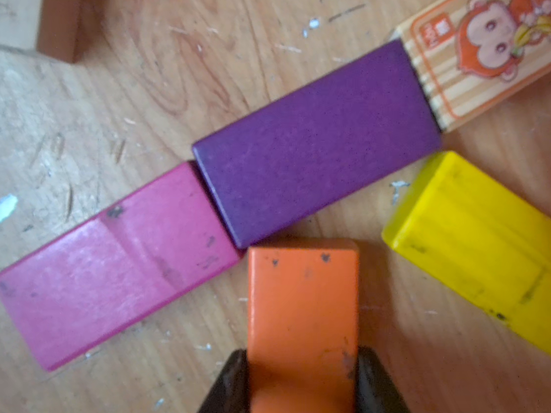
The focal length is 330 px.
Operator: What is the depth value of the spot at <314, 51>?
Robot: Estimated at 9.5 centimetres.
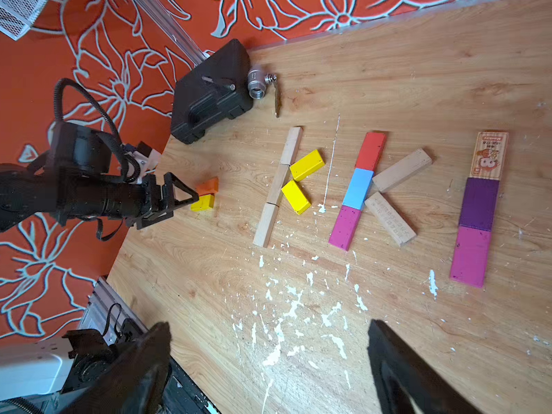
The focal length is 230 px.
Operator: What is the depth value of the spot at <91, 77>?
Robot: Estimated at 58.2 centimetres.
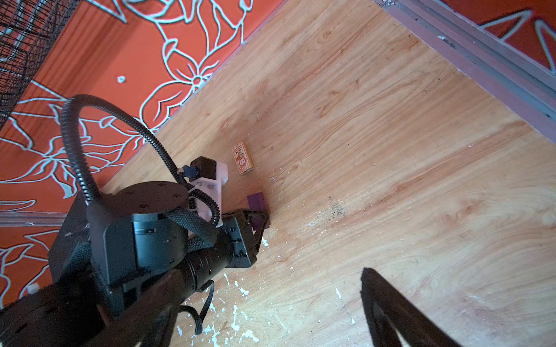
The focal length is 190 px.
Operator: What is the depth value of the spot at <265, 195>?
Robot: Estimated at 37.1 centimetres.
